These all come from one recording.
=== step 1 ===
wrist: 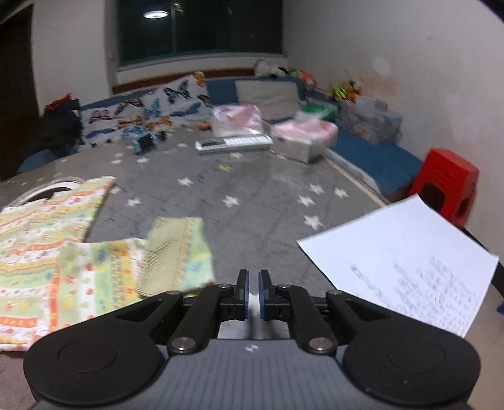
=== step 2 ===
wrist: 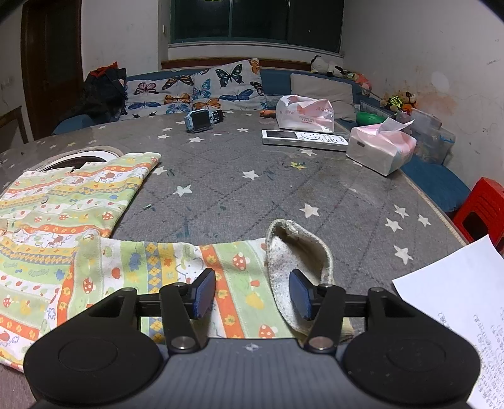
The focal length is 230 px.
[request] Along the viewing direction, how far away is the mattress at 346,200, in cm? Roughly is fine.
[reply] It's about 27 centimetres away.
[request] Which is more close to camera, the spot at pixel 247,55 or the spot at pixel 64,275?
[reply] The spot at pixel 64,275, by the look of it.
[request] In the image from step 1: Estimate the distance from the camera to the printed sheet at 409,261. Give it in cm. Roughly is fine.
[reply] About 22 centimetres from the camera.
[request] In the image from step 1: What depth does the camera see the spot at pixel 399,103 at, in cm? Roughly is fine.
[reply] That's 134 centimetres.
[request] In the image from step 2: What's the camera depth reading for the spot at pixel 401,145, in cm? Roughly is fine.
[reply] Somewhere near 32 centimetres.
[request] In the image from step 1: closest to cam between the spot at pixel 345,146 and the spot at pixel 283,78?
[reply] Closer: the spot at pixel 345,146
